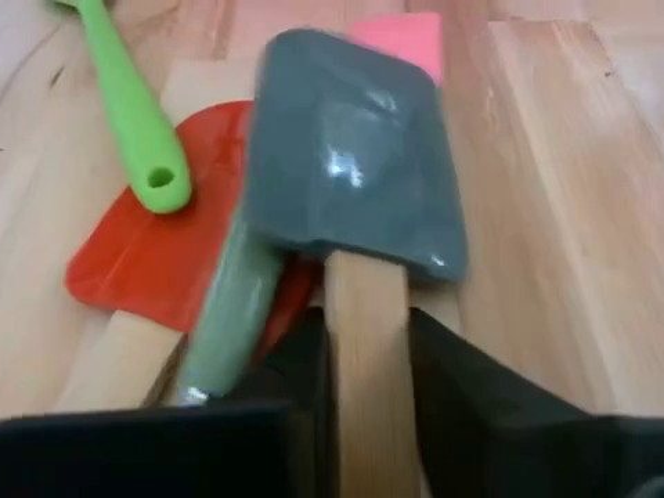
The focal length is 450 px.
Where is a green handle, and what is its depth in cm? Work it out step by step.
Position in the image: (152, 154)
Endpoints: (106, 113), (153, 96)
Apparent span = sqrt((153 - 106)**2 + (113 - 96)**2) = 50 px
True span ~ 1.3 cm
Depth = focal length * true span / apparent span = 450 * 1.3 / 50 = 11.7 cm
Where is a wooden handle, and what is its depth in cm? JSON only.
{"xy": [118, 371], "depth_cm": 9.0}
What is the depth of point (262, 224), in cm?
9.3
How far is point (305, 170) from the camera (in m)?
0.098
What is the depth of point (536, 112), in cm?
13.0
